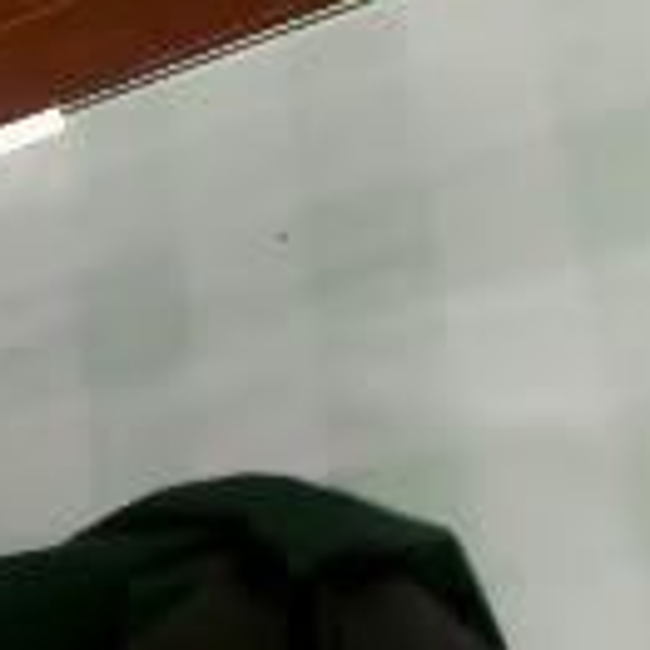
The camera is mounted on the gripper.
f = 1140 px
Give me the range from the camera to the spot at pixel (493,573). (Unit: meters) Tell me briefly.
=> That's 0.298 m.
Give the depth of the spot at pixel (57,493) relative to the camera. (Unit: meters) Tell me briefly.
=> About 0.359 m.
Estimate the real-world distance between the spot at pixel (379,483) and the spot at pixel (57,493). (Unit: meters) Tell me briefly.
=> Close to 0.110 m.
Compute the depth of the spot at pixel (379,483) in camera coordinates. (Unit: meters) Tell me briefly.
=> 0.314 m from the camera.
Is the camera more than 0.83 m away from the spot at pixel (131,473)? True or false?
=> False.
